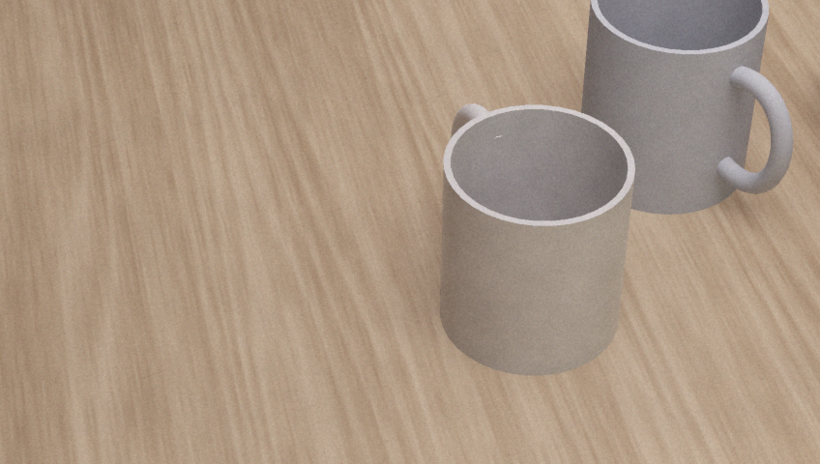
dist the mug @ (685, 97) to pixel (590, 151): 6 centimeters
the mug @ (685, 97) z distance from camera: 87 centimeters
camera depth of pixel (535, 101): 98 centimeters
